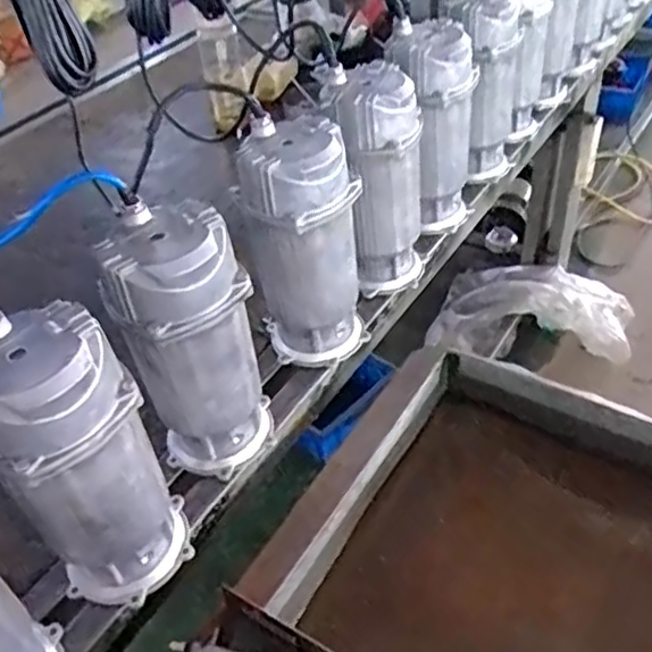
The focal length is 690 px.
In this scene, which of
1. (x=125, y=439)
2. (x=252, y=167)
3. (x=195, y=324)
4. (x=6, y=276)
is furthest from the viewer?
(x=6, y=276)

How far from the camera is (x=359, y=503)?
0.815 m

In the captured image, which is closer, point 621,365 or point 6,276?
point 6,276

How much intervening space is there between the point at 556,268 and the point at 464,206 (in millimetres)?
839

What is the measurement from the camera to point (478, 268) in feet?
6.699

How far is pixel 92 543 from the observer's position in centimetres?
61.8

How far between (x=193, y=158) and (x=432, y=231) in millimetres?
552

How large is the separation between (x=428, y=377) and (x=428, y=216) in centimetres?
31.9

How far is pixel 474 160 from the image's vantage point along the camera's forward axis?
117.6cm

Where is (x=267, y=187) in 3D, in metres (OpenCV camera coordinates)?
(-0.063, -0.150, 0.744)

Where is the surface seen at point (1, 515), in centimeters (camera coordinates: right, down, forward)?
(-35.6, 20.8, 75.3)

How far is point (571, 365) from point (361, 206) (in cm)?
126.1

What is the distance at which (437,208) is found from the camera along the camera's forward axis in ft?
3.569

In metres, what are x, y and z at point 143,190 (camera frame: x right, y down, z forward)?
(-0.358, -0.266, 1.345)

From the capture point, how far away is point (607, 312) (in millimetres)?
1924

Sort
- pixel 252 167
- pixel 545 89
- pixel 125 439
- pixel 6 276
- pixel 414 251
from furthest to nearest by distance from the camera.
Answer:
pixel 545 89
pixel 6 276
pixel 414 251
pixel 252 167
pixel 125 439

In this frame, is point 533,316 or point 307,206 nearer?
point 307,206

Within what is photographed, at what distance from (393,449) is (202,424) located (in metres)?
0.256

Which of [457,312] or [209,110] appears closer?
[209,110]

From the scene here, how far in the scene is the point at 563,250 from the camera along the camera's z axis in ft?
6.189

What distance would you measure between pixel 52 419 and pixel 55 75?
495 millimetres

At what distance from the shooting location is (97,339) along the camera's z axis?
0.552 metres

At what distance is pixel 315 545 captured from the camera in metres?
0.739
